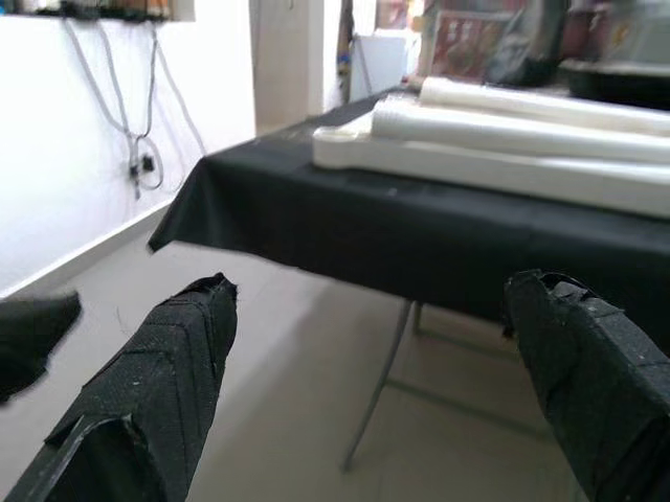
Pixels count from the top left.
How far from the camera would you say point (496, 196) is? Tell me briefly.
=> Point (496, 196) sits about 45.6 centimetres away.
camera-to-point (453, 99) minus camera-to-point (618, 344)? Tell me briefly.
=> Estimated 67.1 centimetres.
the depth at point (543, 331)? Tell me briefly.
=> Somewhere near 8.5 centimetres.
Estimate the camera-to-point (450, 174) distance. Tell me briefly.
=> I'd say 47.5 centimetres.
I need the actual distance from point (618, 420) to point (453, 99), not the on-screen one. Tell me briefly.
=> ~74.9 centimetres
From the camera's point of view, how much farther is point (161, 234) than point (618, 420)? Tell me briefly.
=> By about 44.8 centimetres.
